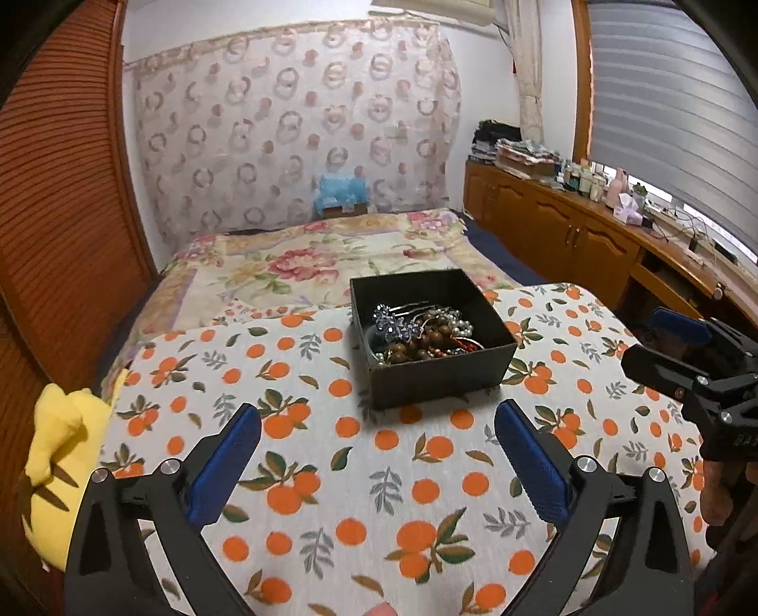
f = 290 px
[request] Would the black box at pixel <414, 381> go between two walls 20 centimeters apart? True or false?
[reply] True
[request] Report the depth value at the patterned cloth at pixel <354, 505>. Give it in centimeters. Number only.
[reply] 17.9
[request] Now find how far the black box at pixel <414, 381> is from the patterned cloth at pixel <354, 505>. Give it in centimeters. Number only.
[reply] 10.7
